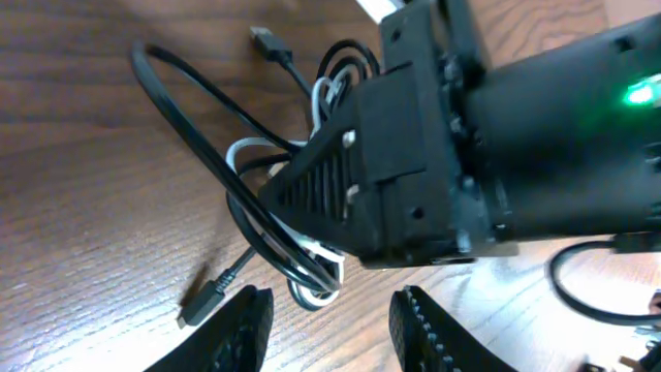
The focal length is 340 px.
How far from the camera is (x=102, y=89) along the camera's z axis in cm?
15.4

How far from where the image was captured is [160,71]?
0.555ft

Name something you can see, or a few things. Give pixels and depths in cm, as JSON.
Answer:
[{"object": "black plug", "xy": [202, 304], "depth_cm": 16.8}]

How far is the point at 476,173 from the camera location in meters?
0.090

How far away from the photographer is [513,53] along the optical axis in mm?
375

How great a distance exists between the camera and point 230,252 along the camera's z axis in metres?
0.183

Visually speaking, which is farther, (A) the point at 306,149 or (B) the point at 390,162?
(A) the point at 306,149

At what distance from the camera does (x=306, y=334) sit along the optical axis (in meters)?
0.205

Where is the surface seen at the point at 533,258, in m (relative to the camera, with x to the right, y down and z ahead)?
(0.222, 0.080, 0.368)

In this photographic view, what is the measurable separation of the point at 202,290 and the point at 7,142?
103mm

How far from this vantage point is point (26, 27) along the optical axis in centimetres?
14.1

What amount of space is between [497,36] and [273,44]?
0.905ft

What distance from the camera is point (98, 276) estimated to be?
0.149 metres

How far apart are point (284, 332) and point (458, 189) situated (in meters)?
0.161

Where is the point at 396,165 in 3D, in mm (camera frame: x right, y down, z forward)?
(15, -5, 79)

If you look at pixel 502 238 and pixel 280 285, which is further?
pixel 280 285

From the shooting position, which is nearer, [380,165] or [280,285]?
[380,165]

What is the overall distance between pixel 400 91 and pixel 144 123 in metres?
0.136
